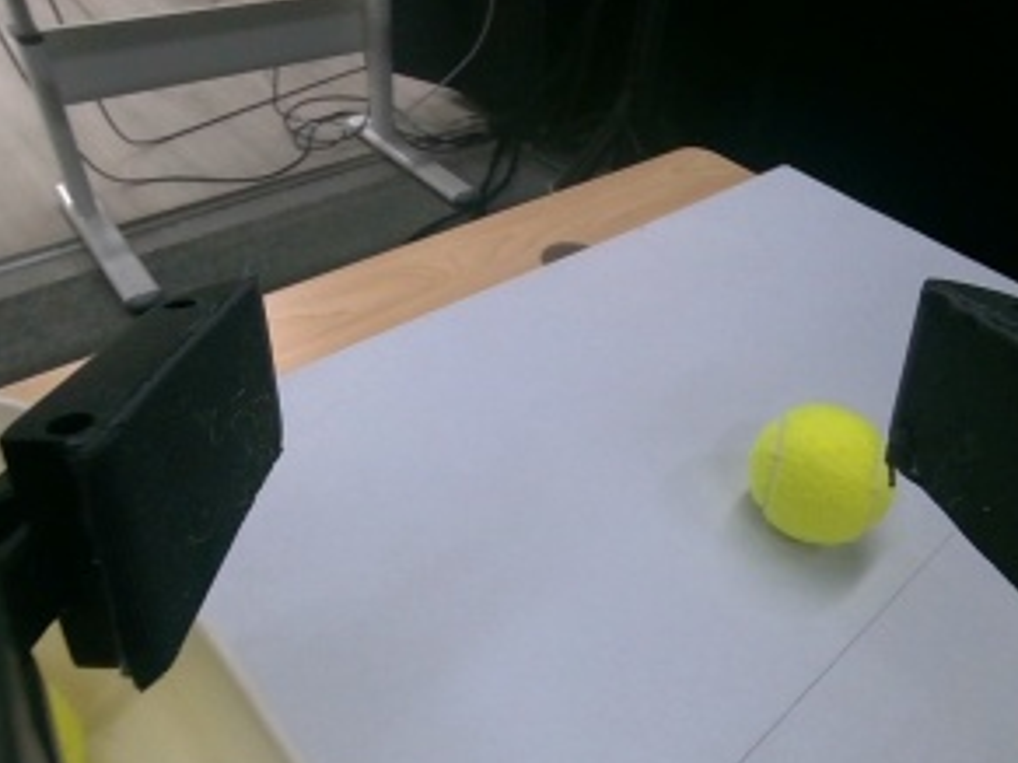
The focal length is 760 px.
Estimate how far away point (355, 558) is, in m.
0.336
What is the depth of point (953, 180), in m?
1.169
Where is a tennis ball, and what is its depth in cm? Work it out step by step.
Location: (820, 463)
Edge pixels: (820, 404), (820, 544)
Span in pixels = 544 - 404 = 140 px
True span ≈ 6.4 cm
Depth = focal length × true span / span in pixels = 760 × 6.4 / 140 = 34.7 cm
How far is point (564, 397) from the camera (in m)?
0.434
